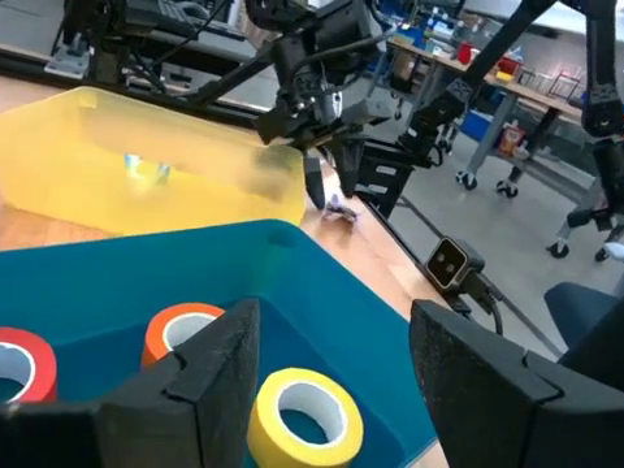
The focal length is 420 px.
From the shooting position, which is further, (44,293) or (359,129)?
(359,129)

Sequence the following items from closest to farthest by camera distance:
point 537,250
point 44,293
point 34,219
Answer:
point 44,293
point 34,219
point 537,250

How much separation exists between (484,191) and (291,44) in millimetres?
4218

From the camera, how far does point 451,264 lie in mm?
442

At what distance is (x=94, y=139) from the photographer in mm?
475

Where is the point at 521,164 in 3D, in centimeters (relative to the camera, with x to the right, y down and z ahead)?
(197.8, -65.6, 405.4)

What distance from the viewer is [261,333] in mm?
313

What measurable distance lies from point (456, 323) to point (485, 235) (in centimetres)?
339.7

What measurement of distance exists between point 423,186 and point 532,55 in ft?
5.574

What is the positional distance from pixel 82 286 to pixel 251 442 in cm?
13.1

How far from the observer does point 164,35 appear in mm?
931

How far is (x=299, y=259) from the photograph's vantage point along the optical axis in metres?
0.324

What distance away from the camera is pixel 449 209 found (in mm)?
3475

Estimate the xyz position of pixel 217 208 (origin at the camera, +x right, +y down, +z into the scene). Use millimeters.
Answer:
(-76, -20, 337)

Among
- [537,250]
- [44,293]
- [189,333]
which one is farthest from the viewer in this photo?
[537,250]

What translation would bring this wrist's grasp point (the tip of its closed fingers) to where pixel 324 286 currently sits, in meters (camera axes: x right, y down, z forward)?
(0.004, 0.018, 0.199)

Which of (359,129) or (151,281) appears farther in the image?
(359,129)

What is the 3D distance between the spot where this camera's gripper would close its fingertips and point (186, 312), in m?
0.179

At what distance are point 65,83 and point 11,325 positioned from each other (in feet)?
1.730

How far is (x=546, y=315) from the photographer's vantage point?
243.6 cm

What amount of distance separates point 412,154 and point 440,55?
4.801 metres

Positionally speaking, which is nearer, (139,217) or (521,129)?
(139,217)

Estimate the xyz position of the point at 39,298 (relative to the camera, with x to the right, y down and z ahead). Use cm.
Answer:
(-15.0, 3.5, 22.3)

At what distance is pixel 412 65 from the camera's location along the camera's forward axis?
18.399 feet

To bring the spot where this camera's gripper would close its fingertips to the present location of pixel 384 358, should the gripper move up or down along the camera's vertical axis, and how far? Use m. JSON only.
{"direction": "down", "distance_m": 0.061}

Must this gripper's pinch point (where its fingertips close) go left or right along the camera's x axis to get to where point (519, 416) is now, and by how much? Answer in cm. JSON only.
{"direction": "right", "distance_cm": 2.6}

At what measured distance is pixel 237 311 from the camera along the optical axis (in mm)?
94
